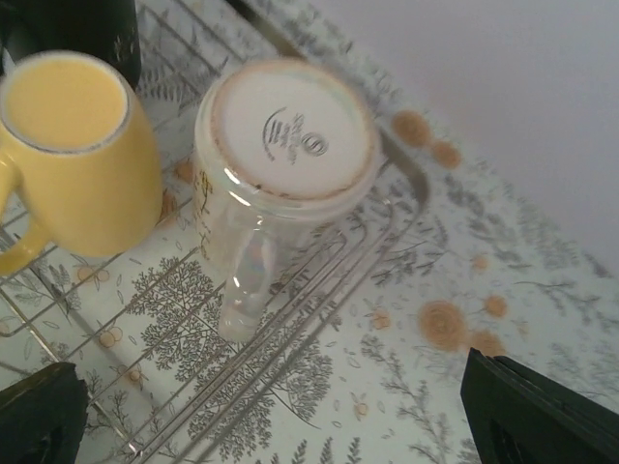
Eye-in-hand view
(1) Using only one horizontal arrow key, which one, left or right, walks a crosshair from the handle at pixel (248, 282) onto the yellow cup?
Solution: left
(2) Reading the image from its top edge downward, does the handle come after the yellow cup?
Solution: yes
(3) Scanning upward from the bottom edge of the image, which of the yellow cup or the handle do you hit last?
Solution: the yellow cup
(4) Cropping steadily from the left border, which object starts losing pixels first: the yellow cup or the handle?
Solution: the yellow cup
